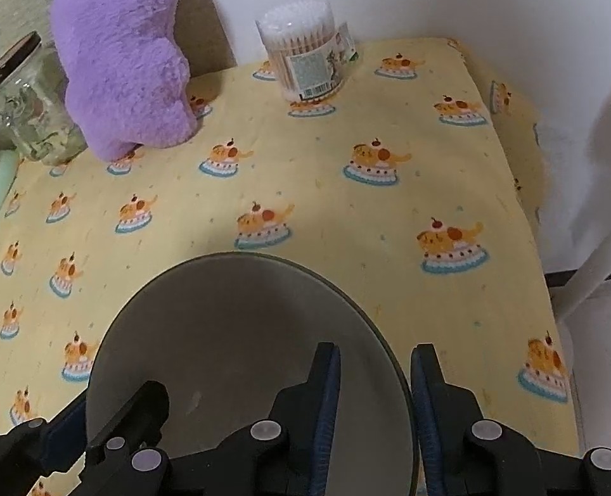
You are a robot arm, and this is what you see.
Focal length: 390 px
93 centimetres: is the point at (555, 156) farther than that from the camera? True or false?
false
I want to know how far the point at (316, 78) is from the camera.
28.2 centimetres
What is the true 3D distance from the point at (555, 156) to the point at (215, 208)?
45.0 centimetres
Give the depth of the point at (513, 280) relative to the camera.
18.8 centimetres
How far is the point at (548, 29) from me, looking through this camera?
29.5 centimetres
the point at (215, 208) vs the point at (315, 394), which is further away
the point at (215, 208)
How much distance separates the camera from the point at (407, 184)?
23.5 centimetres
